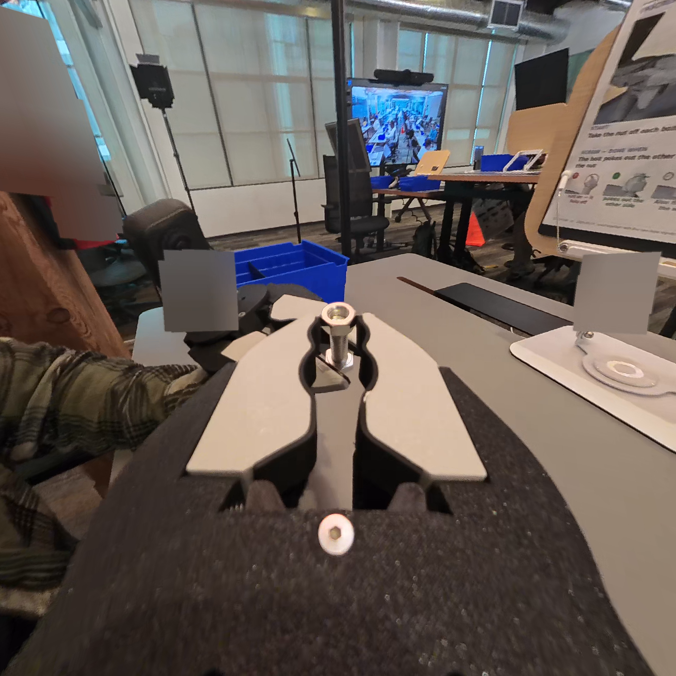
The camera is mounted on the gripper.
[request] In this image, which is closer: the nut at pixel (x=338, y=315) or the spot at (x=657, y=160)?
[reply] nut at pixel (x=338, y=315)
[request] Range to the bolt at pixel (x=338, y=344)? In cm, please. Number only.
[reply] 15.0
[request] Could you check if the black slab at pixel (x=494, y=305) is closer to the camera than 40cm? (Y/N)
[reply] N.
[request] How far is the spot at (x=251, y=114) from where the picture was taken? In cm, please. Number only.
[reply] 429.4
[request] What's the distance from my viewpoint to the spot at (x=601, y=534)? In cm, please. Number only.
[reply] 22.5
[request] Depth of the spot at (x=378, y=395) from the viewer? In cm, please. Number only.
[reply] 8.3
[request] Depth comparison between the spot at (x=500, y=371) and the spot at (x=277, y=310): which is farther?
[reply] spot at (x=500, y=371)
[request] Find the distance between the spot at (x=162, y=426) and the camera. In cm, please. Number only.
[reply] 7.2
